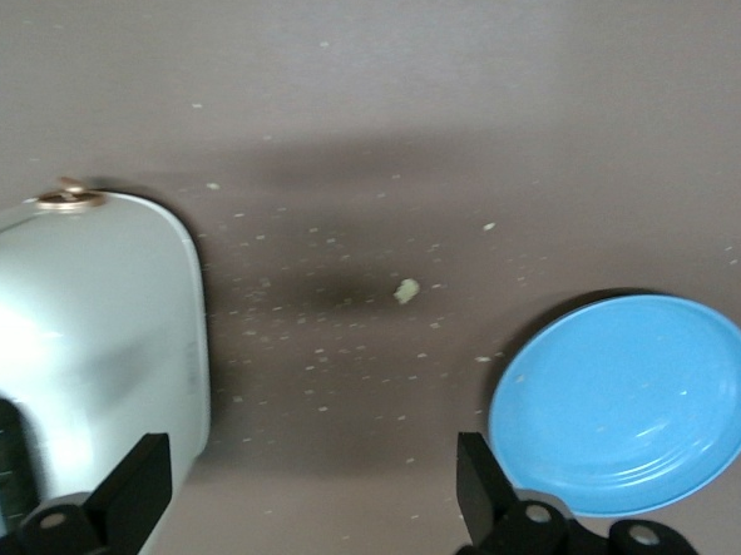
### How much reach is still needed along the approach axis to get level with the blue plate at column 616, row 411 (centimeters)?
21 cm

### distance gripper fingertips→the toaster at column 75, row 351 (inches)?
5 in

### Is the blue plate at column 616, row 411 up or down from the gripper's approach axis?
down

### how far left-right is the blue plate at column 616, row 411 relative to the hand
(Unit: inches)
9 in to the right

